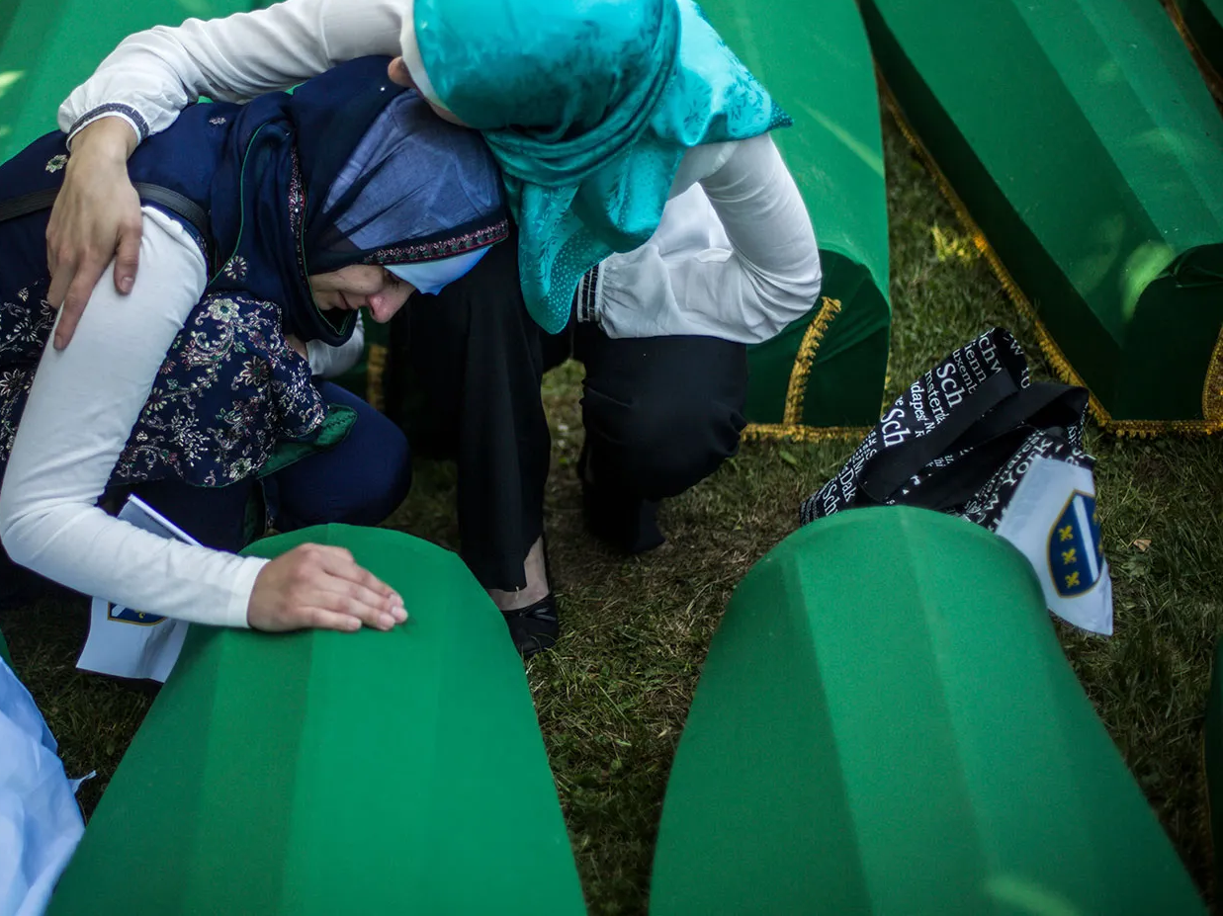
Is the black trousers @ (507, 418) more than 0.6 metres in width? Yes or no?
no
Which lies at the greater depth: the black flat shoe @ (618, 513) or the woman in turquoise headscarf @ (581, 191)?
The black flat shoe.
